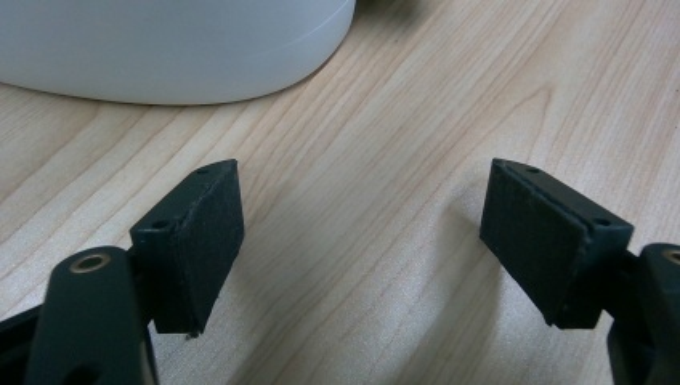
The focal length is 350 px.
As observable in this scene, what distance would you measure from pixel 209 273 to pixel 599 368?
0.101m

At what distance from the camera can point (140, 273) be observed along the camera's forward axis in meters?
0.065

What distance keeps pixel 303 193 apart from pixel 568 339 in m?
0.085

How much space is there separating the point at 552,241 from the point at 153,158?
0.116m

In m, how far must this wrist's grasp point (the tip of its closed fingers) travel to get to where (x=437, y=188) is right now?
0.022

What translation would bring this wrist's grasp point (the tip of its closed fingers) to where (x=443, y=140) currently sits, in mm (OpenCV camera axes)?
(26, -20, 8)

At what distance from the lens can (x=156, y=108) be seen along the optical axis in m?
0.124

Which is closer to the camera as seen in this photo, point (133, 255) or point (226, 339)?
point (133, 255)

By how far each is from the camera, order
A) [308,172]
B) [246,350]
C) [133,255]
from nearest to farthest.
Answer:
[133,255]
[246,350]
[308,172]

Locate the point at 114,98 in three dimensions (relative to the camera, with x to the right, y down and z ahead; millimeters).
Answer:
(-79, -33, 120)

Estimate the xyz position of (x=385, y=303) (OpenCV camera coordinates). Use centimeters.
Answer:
(1.3, 3.1, 9.7)

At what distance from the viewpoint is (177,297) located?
67 millimetres

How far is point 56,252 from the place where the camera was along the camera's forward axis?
4.01 inches

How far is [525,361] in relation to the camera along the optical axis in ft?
0.298

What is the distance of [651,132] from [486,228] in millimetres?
78

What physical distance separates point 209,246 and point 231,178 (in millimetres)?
20

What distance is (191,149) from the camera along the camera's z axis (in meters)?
0.117

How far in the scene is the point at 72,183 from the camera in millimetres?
112

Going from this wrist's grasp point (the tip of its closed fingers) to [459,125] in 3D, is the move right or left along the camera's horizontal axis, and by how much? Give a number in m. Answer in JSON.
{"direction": "right", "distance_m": 0.032}

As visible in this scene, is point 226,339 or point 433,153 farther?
point 433,153

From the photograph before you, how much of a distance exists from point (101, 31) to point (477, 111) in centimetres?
12.0

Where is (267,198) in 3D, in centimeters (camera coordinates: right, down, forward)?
(-2.3, 0.2, 11.0)

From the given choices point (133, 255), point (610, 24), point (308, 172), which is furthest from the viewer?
point (610, 24)

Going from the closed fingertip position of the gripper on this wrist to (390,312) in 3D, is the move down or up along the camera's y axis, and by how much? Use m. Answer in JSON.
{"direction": "down", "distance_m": 0.031}

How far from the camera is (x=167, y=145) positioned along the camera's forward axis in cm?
11.8

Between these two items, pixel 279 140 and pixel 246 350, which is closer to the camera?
pixel 246 350

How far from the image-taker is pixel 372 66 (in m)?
0.134
